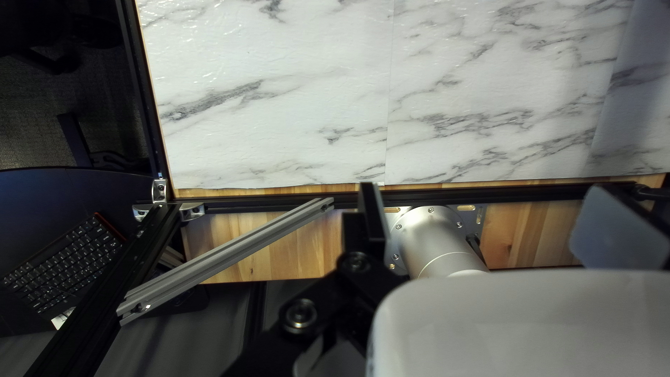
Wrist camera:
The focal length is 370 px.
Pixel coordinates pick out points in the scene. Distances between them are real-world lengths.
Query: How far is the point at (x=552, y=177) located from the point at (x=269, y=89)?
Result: 447 mm.
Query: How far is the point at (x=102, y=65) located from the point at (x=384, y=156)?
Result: 1179 mm.
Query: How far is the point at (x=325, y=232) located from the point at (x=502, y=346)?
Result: 521 mm.
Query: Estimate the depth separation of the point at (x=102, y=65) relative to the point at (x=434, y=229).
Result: 746 mm.
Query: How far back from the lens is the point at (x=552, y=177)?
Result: 568 mm.
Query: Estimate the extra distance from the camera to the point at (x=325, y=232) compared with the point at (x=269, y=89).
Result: 101 mm.
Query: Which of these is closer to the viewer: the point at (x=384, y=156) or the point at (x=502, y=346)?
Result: The point at (x=502, y=346).
